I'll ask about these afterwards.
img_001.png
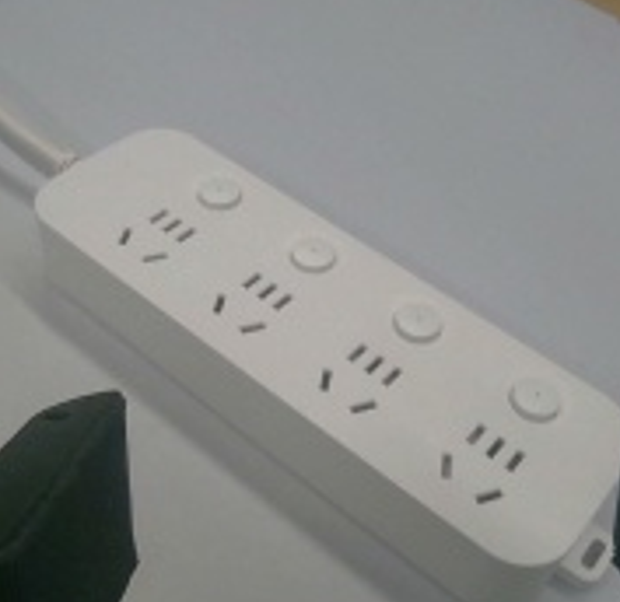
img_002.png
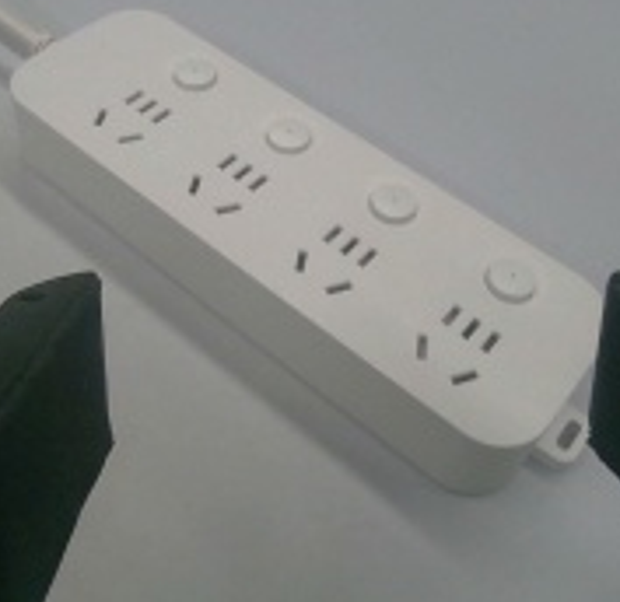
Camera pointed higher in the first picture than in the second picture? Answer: Yes.
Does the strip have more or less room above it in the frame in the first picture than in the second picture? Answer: More.
